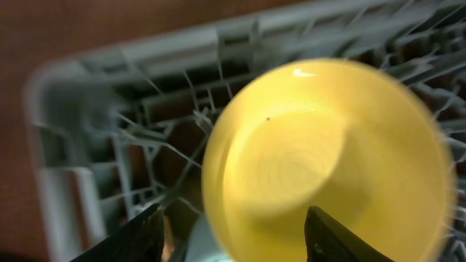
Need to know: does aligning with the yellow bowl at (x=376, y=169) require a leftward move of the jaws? No
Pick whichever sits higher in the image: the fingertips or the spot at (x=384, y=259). In the image, the fingertips appear higher than the spot at (x=384, y=259).
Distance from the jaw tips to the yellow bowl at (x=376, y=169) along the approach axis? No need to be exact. 2 inches from the fingertips.
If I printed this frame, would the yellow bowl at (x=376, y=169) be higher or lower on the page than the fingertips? The yellow bowl at (x=376, y=169) is higher in the frame.
